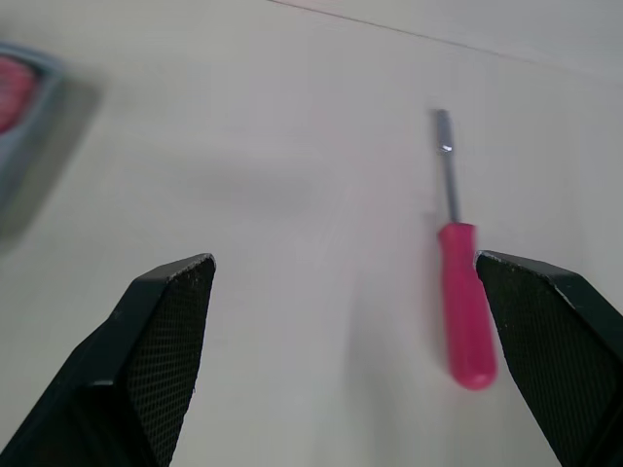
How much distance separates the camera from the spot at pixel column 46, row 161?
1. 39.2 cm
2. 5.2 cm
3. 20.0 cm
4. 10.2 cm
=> 3
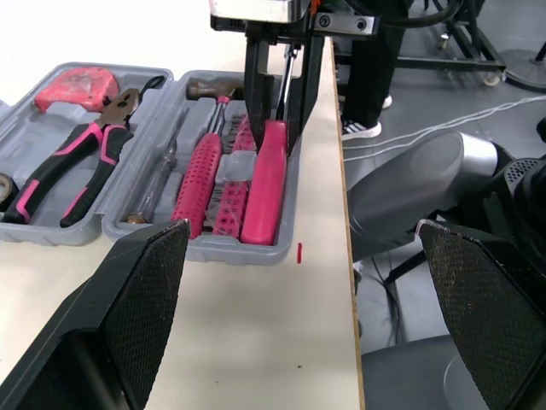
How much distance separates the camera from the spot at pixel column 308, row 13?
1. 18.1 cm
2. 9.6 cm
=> 1
